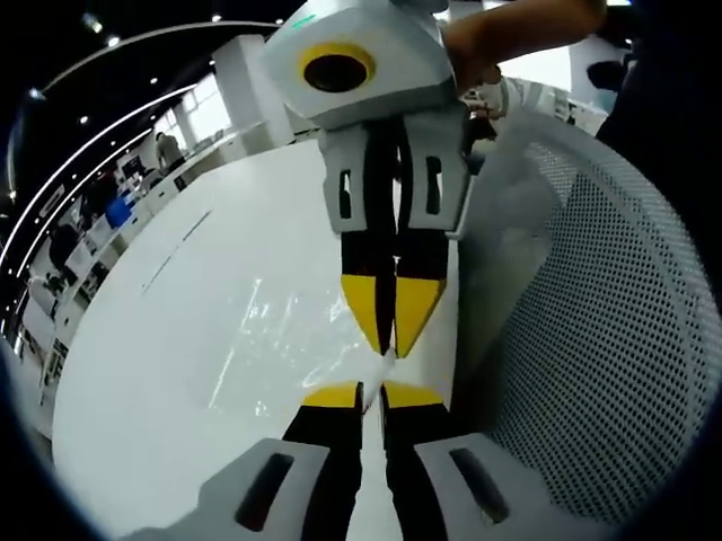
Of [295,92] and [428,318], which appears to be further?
[428,318]

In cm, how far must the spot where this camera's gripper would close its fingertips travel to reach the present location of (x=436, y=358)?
8.5

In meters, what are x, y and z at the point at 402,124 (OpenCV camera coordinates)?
(0.018, -0.076, 0.106)

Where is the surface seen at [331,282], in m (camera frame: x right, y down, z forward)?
(-0.040, 0.012, 0.263)

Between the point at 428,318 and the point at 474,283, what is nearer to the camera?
the point at 428,318

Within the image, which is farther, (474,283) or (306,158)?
(306,158)

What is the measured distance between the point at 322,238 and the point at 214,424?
10.58 inches

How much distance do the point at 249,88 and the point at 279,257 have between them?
4772 mm

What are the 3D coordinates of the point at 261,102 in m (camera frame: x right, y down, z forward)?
(-1.963, -3.131, 3.279)

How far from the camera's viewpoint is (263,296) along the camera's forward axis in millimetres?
269

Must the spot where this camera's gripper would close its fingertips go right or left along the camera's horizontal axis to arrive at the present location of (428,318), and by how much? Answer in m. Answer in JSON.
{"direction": "right", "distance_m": 0.034}

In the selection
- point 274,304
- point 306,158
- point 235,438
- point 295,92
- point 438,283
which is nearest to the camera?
point 295,92

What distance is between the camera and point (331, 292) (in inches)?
9.97

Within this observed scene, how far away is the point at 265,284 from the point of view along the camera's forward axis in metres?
0.283

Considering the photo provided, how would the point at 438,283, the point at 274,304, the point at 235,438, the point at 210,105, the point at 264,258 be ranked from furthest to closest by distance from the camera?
the point at 210,105 → the point at 264,258 → the point at 274,304 → the point at 235,438 → the point at 438,283

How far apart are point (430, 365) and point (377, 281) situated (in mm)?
100

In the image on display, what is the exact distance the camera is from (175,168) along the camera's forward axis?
2980mm

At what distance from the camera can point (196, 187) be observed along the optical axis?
2.725 feet

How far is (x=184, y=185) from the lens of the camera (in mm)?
2521

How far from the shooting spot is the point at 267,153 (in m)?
0.821

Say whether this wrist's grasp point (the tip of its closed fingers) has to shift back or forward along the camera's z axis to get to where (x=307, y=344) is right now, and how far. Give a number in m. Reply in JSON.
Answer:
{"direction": "forward", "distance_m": 0.091}

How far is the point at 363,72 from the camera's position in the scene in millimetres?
64

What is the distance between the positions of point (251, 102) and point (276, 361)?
492.1 cm

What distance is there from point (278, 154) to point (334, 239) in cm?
63.6

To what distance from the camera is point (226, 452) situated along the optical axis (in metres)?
0.143

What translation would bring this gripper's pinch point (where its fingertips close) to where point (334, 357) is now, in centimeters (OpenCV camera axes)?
(-2.6, 2.6, 7.6)

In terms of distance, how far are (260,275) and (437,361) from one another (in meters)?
0.243
